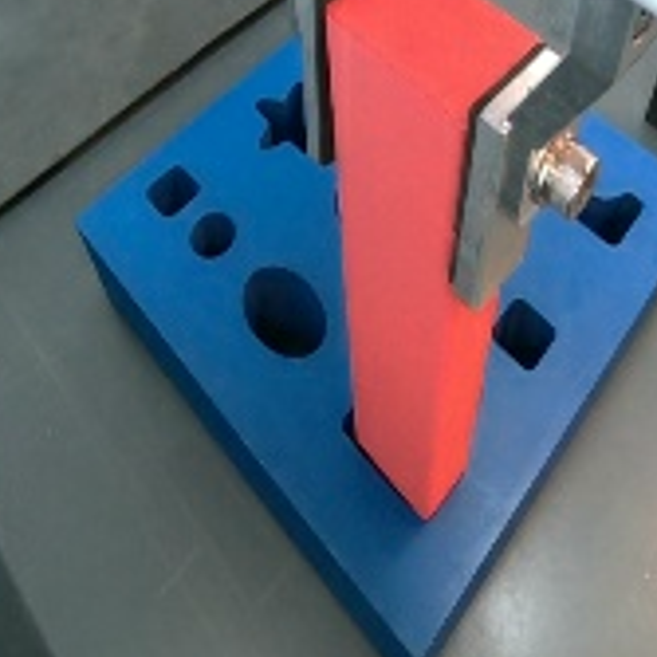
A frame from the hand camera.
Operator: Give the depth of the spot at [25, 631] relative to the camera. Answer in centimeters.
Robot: Roughly 27.0cm
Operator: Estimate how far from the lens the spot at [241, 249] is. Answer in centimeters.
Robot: Roughly 29.7cm
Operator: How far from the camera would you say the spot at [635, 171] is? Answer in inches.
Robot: Roughly 12.0in
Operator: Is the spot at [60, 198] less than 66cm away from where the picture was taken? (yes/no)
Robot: Yes
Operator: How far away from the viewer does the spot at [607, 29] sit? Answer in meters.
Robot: Roughly 0.091m
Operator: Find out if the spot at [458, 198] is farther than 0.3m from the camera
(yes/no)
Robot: No
